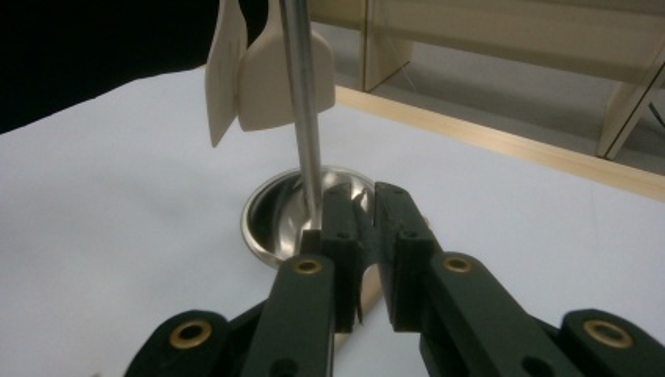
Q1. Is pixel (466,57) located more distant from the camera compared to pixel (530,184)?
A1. yes

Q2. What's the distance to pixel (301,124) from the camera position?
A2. about 0.26 m

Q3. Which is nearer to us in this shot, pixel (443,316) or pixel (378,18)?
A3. pixel (443,316)

